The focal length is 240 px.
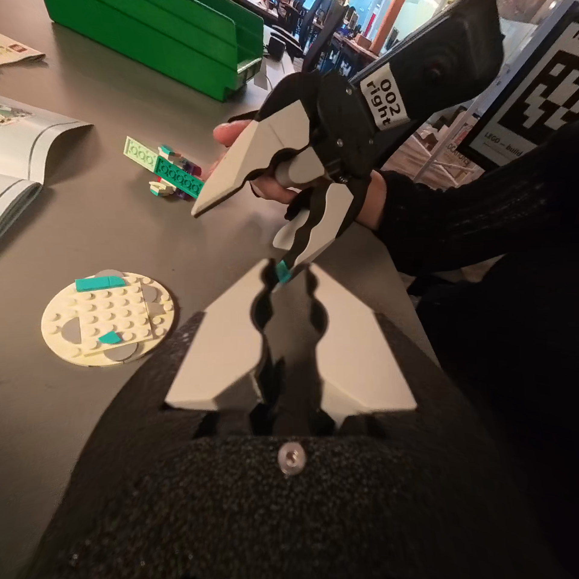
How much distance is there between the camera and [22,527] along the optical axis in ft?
0.301

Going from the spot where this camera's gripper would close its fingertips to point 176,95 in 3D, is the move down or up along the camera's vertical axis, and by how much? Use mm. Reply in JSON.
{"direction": "up", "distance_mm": 280}

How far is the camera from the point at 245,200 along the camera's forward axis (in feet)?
0.891

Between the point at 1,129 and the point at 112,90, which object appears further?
the point at 112,90

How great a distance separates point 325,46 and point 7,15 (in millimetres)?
2078

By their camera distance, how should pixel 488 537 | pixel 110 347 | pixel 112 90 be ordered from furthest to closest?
pixel 112 90
pixel 110 347
pixel 488 537

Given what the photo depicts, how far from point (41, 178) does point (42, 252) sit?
0.071m

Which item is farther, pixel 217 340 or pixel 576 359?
pixel 576 359

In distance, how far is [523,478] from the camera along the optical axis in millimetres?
206

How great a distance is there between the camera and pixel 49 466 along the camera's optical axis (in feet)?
0.339

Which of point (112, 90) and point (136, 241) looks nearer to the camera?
point (136, 241)

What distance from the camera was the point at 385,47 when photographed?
458.3cm

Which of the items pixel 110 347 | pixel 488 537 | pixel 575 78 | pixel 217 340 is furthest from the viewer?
pixel 575 78

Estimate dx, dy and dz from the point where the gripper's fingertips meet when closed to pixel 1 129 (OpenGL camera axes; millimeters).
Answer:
(-209, 101, -24)

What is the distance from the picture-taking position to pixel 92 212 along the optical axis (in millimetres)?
188

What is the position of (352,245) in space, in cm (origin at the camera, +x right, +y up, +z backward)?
(7.8, 5.4, -29.8)

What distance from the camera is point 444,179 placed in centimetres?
365.5

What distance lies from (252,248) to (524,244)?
0.330m

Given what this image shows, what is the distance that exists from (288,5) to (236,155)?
192.72 inches

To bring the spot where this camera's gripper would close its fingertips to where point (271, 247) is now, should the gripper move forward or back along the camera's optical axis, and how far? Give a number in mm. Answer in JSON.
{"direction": "forward", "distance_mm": 87}

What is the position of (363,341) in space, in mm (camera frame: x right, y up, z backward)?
(25, -18, -82)

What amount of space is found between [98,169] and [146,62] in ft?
1.017

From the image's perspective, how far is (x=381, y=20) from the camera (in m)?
4.455

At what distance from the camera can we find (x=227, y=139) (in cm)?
18.1

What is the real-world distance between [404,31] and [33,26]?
6448 millimetres

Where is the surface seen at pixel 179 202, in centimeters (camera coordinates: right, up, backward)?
(-10.4, 8.2, -23.0)

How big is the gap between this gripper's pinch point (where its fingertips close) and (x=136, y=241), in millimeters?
124
